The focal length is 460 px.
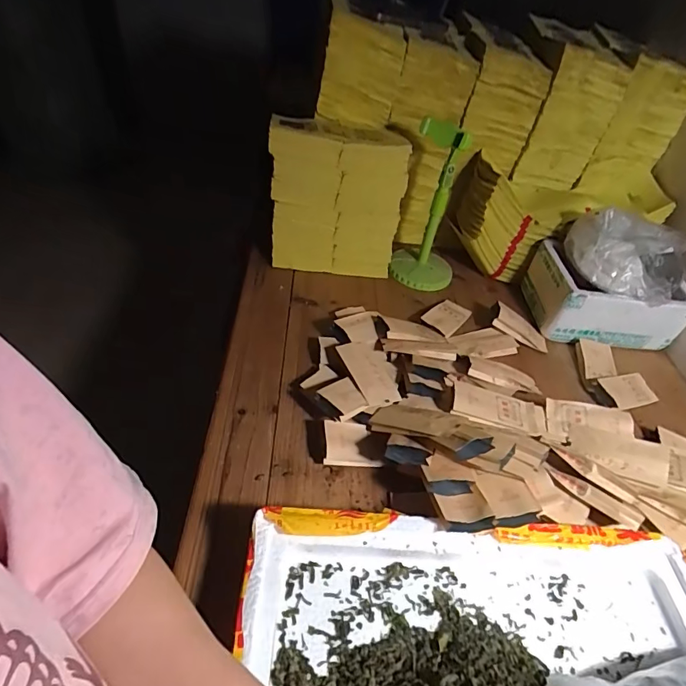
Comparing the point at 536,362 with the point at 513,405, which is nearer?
the point at 513,405

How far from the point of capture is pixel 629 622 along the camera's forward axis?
45.1 cm

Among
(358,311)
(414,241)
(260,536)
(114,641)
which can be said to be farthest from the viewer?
(414,241)

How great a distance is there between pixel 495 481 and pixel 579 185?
27.85 inches

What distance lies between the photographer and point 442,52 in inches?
32.06

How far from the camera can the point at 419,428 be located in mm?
535

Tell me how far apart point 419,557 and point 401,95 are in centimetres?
77.4

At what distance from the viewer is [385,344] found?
27.52 inches

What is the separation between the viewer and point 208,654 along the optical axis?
0.937 ft

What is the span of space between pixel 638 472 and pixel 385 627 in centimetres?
35.8

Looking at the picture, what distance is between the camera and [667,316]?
29.78 inches

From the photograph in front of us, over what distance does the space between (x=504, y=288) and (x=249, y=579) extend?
0.73m

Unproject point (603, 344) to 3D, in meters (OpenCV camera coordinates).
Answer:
(0.452, 0.003, 0.790)

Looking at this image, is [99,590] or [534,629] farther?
[534,629]

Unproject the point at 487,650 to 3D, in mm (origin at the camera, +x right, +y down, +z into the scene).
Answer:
(126, 270, 400)

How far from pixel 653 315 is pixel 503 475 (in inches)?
18.32

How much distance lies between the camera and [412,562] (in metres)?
0.46

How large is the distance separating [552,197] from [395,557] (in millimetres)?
811

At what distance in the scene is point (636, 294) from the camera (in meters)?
0.73

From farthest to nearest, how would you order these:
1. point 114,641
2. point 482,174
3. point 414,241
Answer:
point 414,241
point 482,174
point 114,641

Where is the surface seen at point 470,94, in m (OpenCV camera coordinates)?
(0.232, -0.453, 0.831)

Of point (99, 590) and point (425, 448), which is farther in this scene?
point (425, 448)

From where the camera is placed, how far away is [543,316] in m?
0.80
